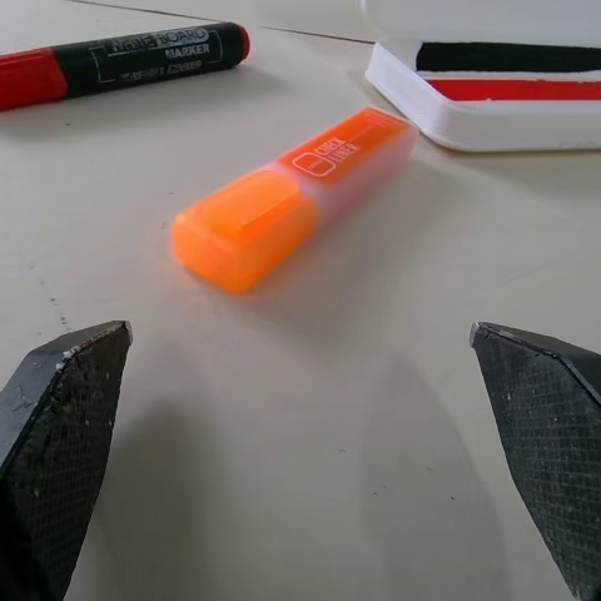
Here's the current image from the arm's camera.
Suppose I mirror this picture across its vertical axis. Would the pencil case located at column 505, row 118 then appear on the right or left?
Left.
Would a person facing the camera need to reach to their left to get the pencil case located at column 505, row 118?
Yes.
